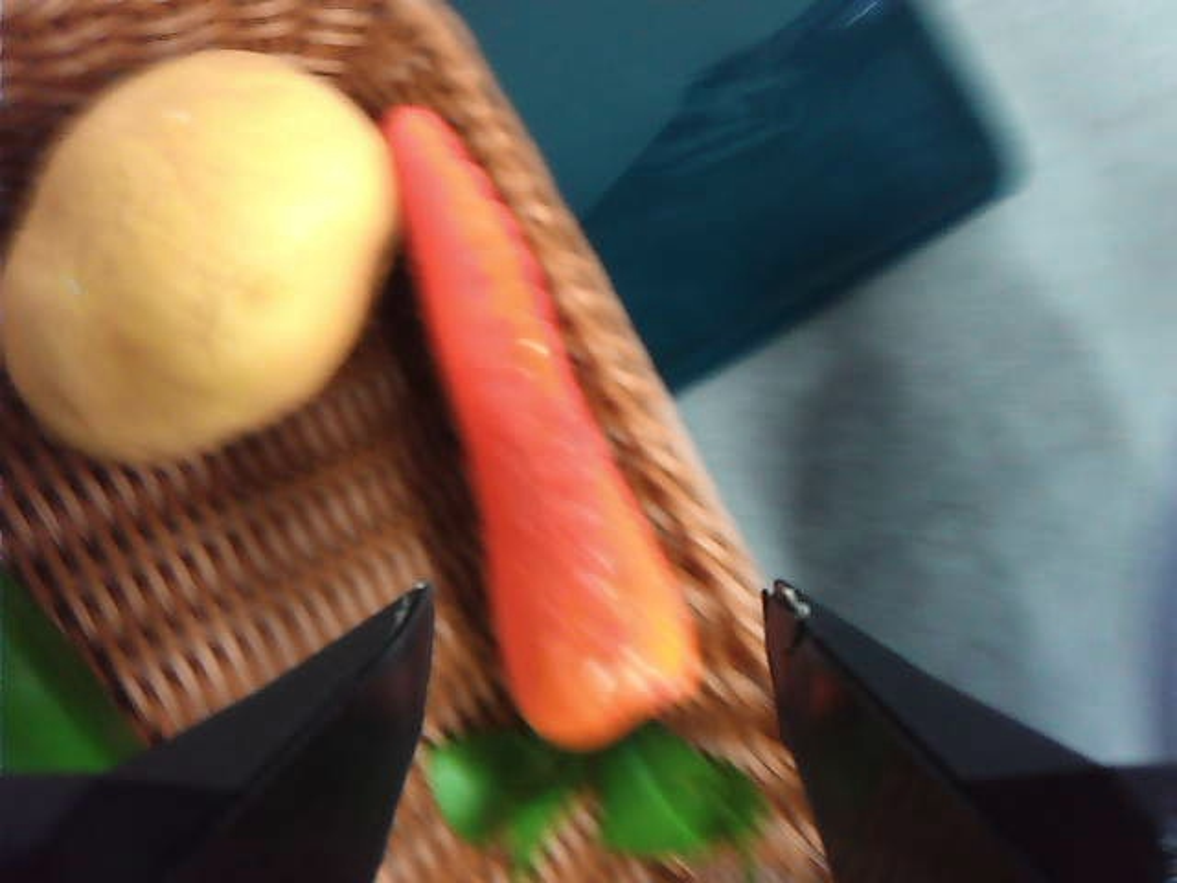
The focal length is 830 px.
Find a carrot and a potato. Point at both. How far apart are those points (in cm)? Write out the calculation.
Carrot: pixel (545, 499), depth: about 18.4 cm
Potato: pixel (194, 251), depth: about 16.1 cm
Gap across the image: about 8.2 cm
Depth gap = 18.4 - 16.1 = 2.3 cm
Distance = sqrt(gap across the image^2 + depth gap^2) = sqrt(8.2^2 + 2.3^2) = 8.5 cm
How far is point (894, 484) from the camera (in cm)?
30.1
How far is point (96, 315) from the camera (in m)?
0.16
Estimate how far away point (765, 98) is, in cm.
32.0
